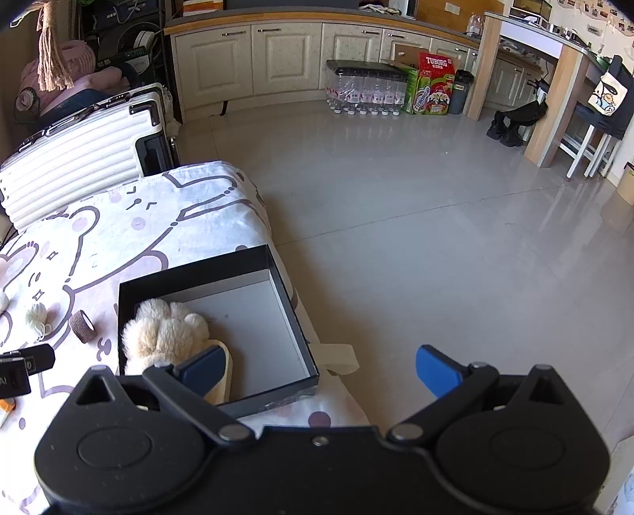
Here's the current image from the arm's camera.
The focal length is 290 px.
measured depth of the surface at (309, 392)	30.1 cm
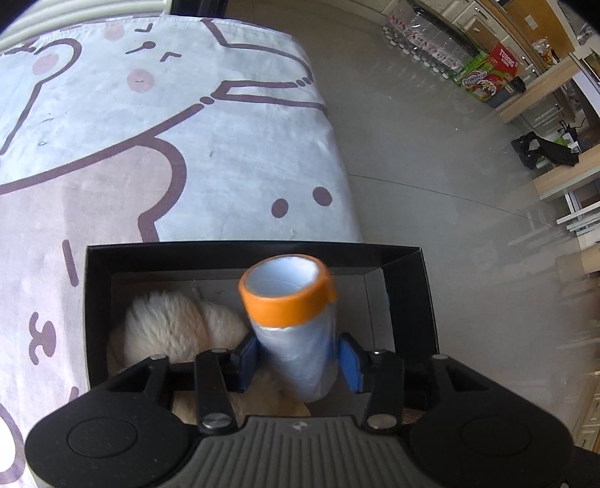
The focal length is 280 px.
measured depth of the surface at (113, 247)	10.6 cm
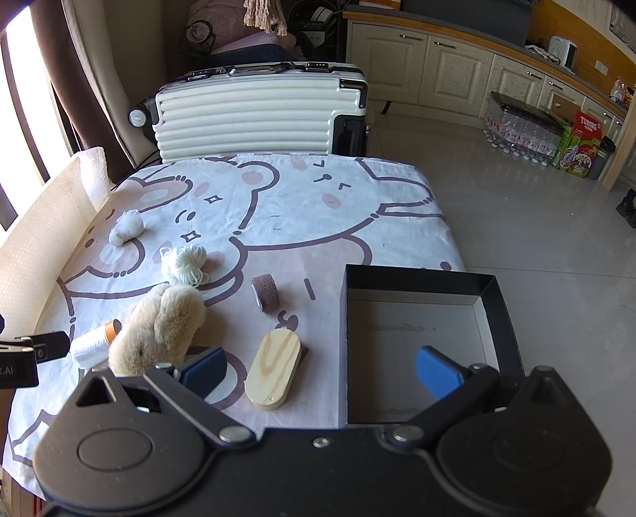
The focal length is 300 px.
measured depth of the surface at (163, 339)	27.1 cm
